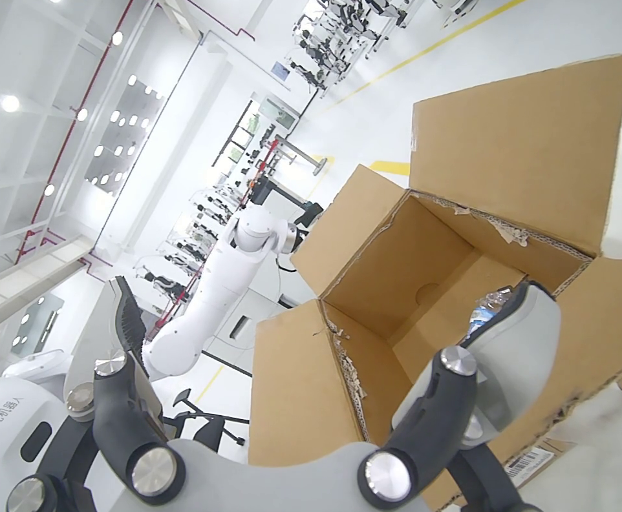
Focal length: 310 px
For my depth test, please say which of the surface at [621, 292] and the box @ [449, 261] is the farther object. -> The box @ [449, 261]
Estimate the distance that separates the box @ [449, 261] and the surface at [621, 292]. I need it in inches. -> Around 13.9 inches
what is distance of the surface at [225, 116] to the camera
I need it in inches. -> Around 208.8 inches
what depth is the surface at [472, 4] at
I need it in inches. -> Around 107.1 inches
